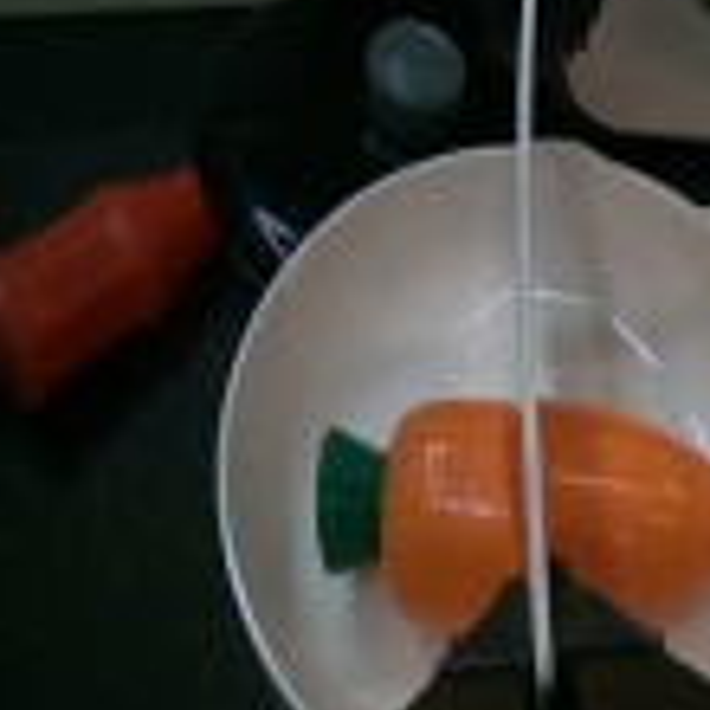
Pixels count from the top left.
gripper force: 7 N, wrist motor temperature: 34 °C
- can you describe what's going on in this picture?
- a shiny orange toy-like vegetable with a green end sits in a white bowl-like container, with a thin pale strip running down in front of it. around it is a dark surface with a red object off to the left and a black item behind. the picture is dim and a bit blurry.
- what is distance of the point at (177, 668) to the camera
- 0.223m
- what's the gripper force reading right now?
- the gripper force is 7 N.
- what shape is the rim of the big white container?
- its rim is round.
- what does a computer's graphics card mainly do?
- renders images for the display
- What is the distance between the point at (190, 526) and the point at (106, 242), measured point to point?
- 0.055m
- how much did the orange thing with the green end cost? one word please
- unknown
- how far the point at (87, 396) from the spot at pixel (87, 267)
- 0.024m
